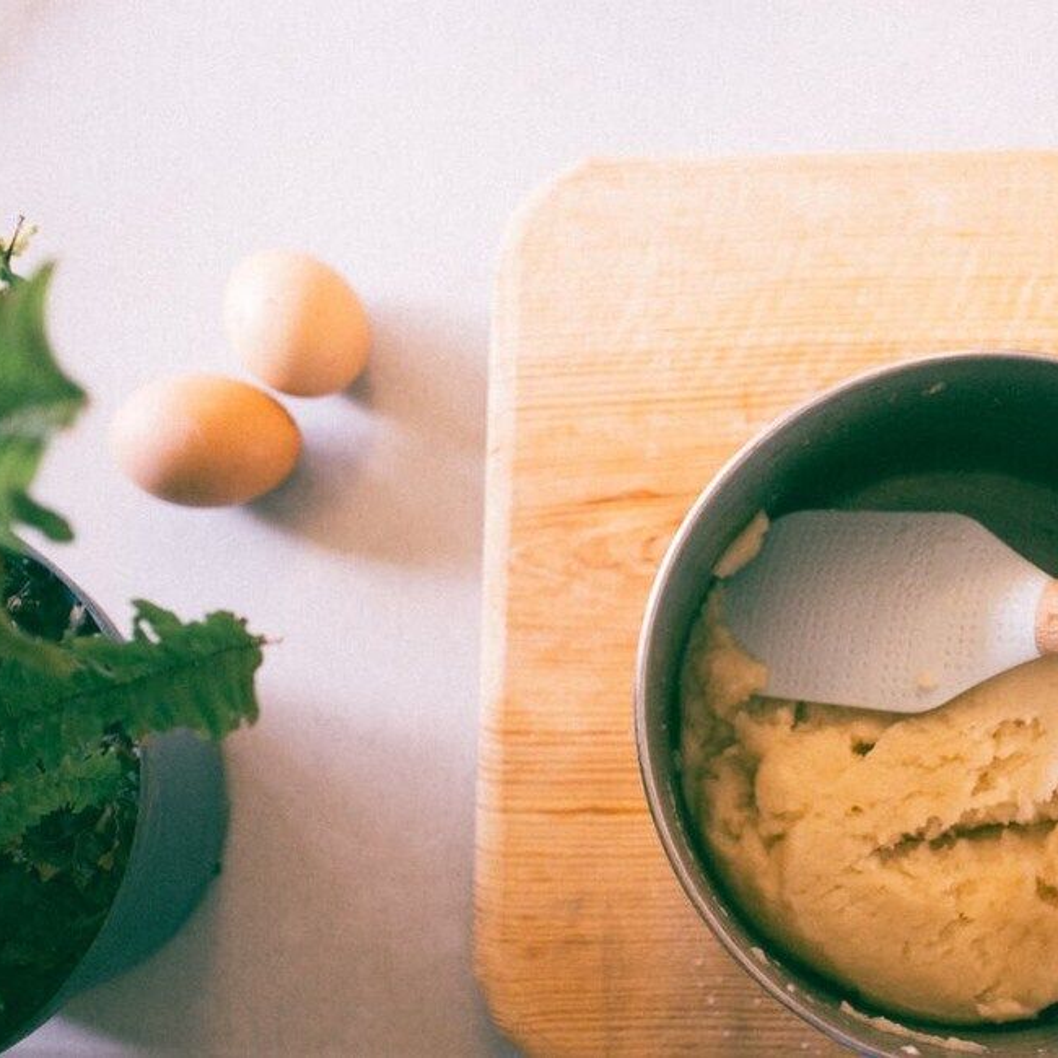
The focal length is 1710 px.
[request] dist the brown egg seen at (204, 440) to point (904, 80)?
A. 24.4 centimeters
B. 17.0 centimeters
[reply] A
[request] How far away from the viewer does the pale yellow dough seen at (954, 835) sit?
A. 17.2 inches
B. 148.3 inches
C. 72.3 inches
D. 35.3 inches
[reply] A
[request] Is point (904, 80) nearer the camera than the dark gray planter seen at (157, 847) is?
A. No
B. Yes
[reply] A
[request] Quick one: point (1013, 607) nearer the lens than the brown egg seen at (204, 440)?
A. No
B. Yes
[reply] B
